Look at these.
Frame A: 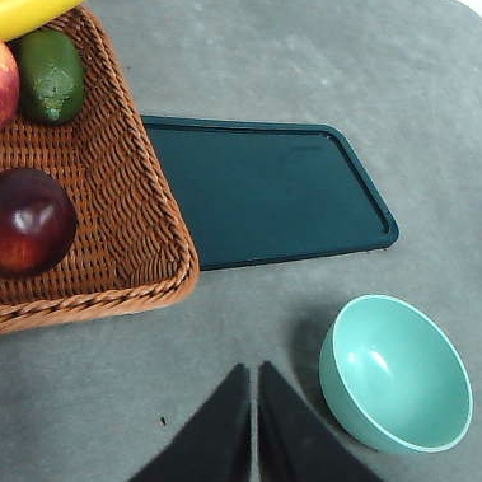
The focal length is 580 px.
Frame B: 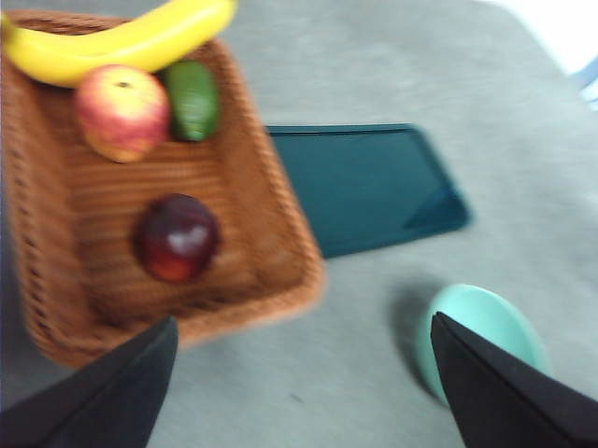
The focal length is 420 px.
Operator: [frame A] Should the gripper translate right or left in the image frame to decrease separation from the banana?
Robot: left
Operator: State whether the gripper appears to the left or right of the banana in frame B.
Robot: right
